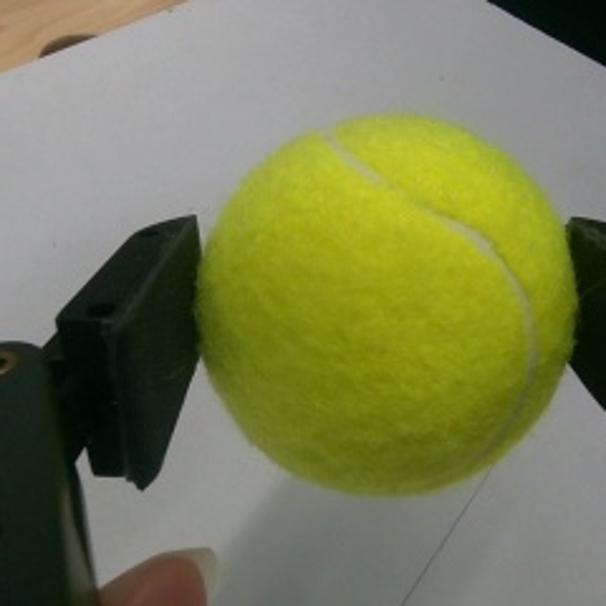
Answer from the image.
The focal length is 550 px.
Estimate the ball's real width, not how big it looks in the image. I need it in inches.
Best guess: 2.6 inches.
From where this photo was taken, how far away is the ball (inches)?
Somewhere near 3.2 inches.
